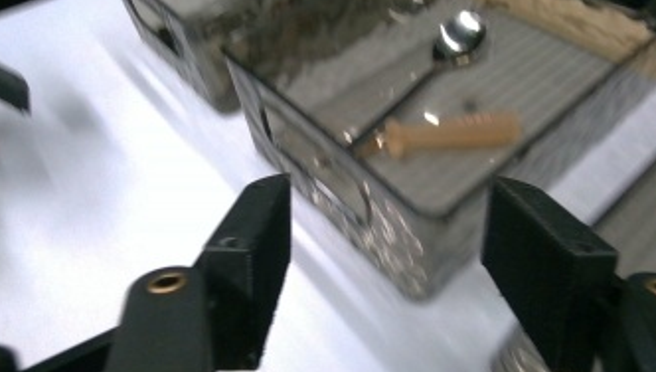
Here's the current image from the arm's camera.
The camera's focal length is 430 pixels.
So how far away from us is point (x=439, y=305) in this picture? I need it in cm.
Depth: 20.5 cm.
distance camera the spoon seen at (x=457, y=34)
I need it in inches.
Maybe 12.0 in.
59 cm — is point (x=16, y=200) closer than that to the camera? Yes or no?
Yes.
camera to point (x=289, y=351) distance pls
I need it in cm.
20.0 cm.
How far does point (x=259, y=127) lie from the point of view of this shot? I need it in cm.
Roughly 24.5 cm.
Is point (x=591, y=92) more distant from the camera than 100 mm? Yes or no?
Yes.
